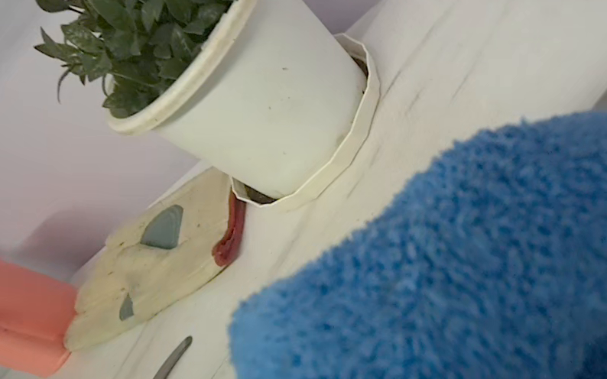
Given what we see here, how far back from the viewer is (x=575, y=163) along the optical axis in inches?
2.64

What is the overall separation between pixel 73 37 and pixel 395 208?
1.083 feet

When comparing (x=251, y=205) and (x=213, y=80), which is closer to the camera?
(x=213, y=80)

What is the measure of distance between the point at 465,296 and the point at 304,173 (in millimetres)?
341

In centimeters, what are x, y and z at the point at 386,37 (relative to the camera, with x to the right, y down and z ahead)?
(7.7, -12.7, 45.1)

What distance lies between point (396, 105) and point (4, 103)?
410 millimetres

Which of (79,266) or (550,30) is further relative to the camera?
(79,266)

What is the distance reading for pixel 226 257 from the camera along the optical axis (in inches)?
17.60

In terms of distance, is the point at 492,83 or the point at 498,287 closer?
the point at 498,287

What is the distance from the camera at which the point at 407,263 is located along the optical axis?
0.064 metres

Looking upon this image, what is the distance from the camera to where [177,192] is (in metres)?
0.576

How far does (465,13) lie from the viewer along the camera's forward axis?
38.7 cm

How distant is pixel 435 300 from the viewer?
0.199ft

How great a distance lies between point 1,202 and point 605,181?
0.710 meters

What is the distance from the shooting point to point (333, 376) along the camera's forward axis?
0.201ft

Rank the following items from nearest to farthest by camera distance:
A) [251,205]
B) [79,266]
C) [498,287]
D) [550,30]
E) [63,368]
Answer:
[498,287], [550,30], [251,205], [63,368], [79,266]

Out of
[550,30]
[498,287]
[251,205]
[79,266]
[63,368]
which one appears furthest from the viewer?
[79,266]

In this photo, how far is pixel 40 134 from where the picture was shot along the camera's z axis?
0.600 m

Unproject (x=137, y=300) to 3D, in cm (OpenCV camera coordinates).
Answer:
(-14.9, 9.6, 51.1)

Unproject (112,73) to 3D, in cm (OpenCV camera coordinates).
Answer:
(-11.7, -6.9, 34.8)

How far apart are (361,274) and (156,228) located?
524 mm

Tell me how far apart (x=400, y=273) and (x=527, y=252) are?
16 millimetres

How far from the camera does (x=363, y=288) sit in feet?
0.213
